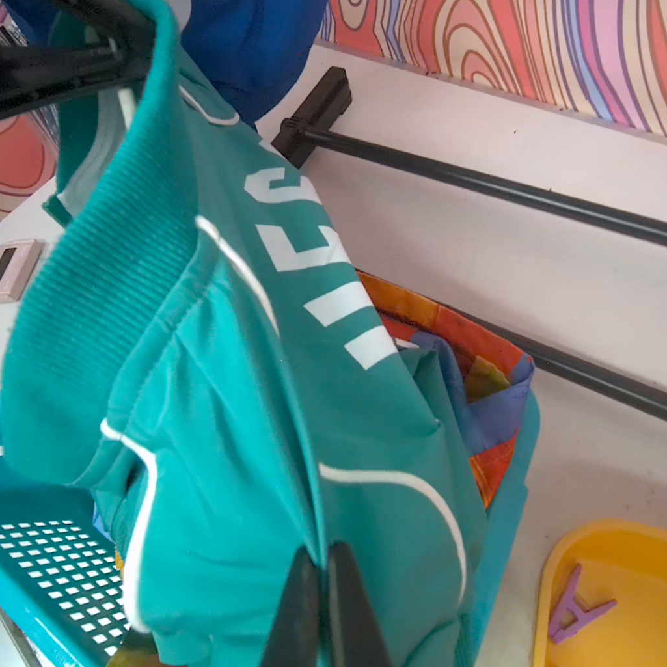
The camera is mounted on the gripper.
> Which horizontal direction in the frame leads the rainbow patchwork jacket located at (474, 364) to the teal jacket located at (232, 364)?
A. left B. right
A
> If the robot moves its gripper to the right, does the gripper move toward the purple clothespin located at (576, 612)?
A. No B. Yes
B
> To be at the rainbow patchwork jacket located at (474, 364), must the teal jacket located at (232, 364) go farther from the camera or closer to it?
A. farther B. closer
A
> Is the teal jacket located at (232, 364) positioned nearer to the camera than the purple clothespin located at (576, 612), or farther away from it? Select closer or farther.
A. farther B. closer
B
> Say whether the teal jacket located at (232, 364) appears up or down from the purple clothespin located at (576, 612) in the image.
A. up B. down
A
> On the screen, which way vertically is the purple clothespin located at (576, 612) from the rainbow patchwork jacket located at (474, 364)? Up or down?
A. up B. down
B
